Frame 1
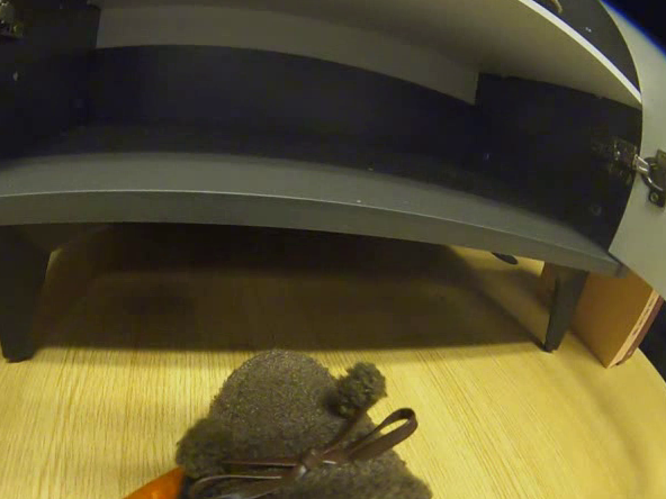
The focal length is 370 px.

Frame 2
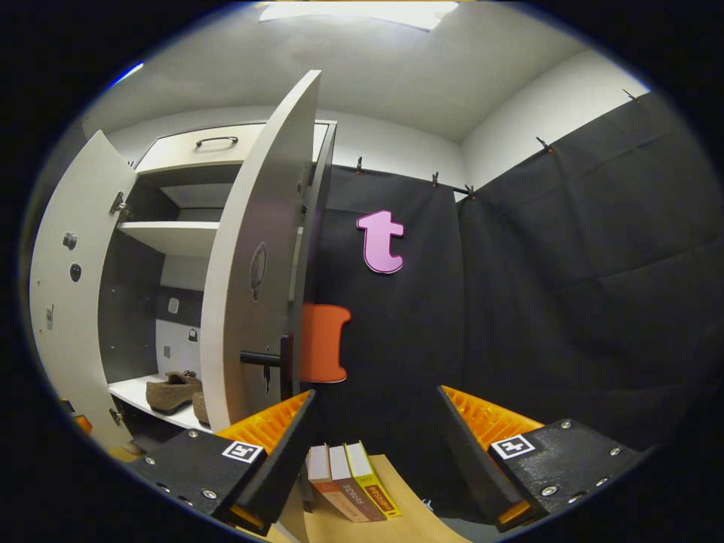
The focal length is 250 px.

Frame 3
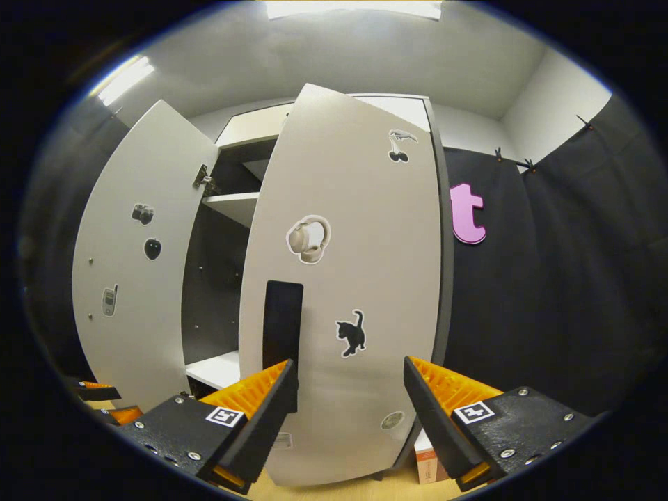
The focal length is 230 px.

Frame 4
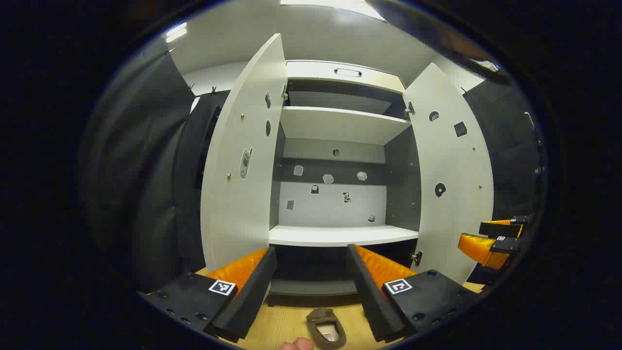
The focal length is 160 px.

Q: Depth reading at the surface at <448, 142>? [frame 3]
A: 128.8 cm
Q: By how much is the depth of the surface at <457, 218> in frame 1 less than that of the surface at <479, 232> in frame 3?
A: 54.5 cm
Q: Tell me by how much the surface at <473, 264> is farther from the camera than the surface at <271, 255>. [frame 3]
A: 46.0 cm
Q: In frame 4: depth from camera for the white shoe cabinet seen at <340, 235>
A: 48.2 cm
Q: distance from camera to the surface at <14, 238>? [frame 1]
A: 12.5 cm
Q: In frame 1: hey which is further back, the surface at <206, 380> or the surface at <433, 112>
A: the surface at <433, 112>
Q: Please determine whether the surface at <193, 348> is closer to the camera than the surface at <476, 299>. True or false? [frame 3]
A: true
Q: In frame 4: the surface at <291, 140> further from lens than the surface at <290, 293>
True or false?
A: true
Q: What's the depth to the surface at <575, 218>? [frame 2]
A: 45.3 cm
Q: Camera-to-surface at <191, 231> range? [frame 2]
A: 38.7 cm
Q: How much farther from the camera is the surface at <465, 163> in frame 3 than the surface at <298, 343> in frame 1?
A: 56.9 cm
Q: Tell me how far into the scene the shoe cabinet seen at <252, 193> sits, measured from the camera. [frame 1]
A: 12.1 cm
